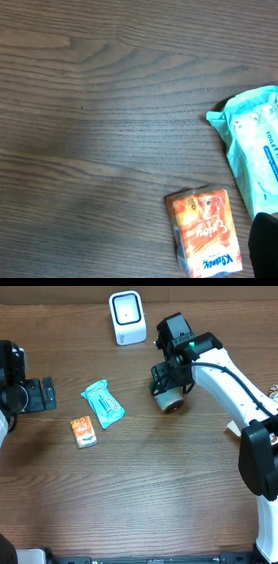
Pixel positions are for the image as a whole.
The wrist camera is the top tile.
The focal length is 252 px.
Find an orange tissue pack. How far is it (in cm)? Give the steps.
Position in the image: (205, 232)
Edge pixels: (174, 239), (234, 227)
Size in the image = √((234 − 174)² + (239 − 227)²) = 61 px
Real size ≈ 5.3 cm
Distance from the camera = focal length × real size / size in the image = 252 × 5.3 / 61 = 21.9 cm
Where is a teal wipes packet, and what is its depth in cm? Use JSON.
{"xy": [269, 150], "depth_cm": 22.6}
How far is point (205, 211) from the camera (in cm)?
22.3
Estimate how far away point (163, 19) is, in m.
0.257
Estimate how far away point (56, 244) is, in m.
0.250
